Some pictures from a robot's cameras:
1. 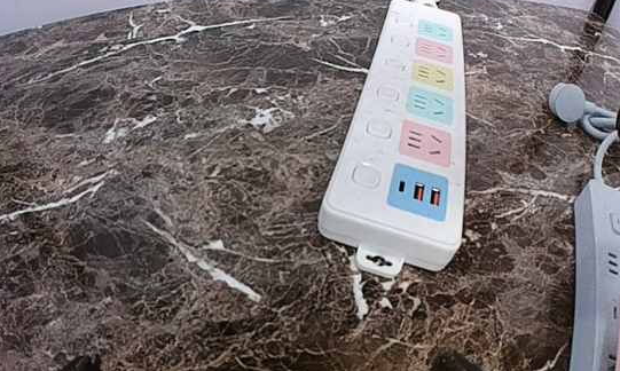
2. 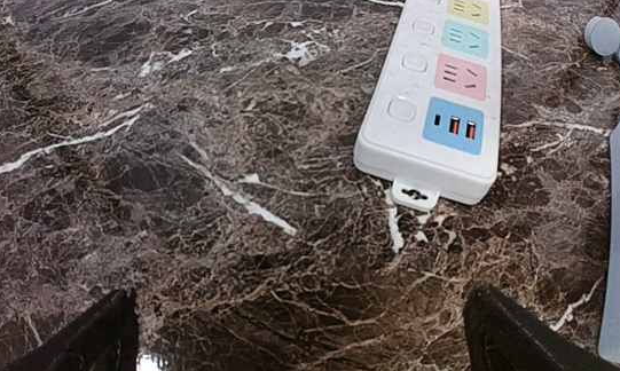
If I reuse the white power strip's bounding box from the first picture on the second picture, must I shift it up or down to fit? Up
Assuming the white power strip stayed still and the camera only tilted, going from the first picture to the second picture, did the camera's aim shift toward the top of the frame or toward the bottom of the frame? Toward the bottom of the frame
